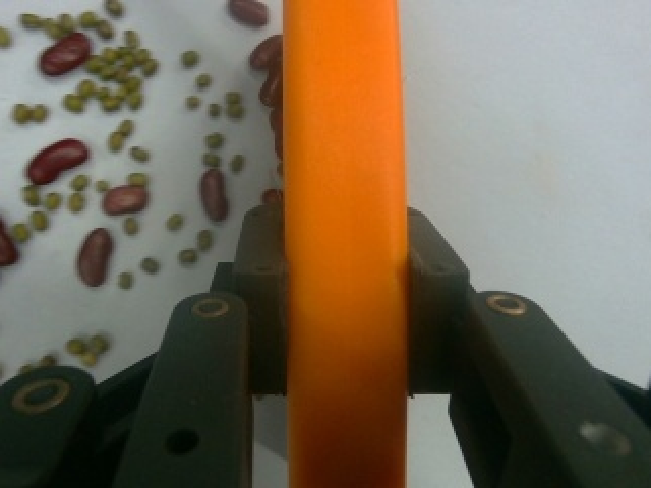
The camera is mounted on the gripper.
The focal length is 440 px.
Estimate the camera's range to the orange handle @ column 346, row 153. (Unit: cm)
6.7 centimeters
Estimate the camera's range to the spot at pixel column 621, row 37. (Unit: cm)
21.2 centimeters
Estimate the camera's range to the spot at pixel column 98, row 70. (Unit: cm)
12.5 centimeters
